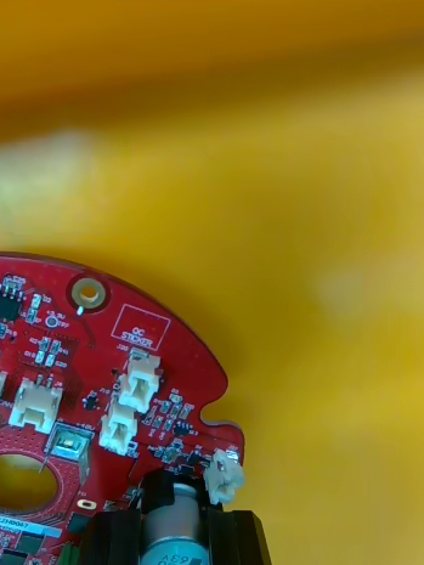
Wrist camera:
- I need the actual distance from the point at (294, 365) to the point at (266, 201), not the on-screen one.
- around 44 mm
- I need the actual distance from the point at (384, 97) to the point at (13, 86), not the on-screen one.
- around 81 mm
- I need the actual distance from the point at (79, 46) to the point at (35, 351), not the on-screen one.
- around 63 mm
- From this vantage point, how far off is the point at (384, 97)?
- around 111 mm
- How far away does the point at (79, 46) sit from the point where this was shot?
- around 97 mm
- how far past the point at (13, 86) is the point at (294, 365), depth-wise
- around 31 mm
